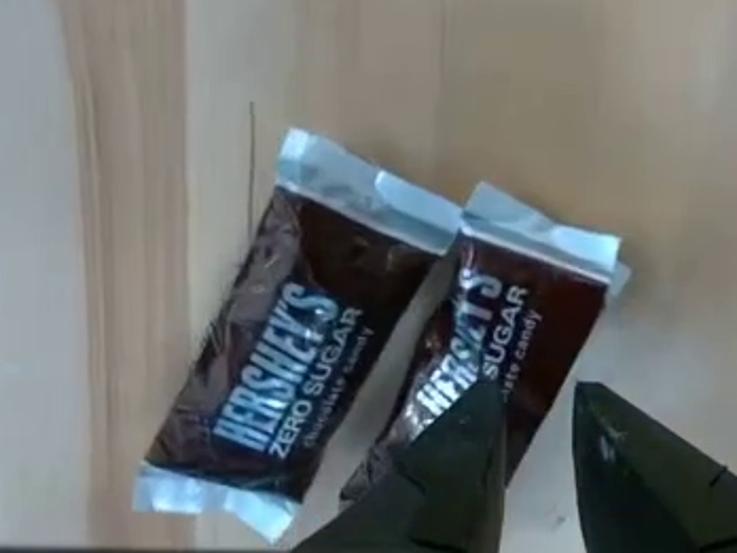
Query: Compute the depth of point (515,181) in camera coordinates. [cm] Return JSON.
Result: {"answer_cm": 11.8}
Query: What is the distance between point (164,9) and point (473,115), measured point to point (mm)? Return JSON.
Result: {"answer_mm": 54}
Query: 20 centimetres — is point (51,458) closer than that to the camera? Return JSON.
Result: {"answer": true}
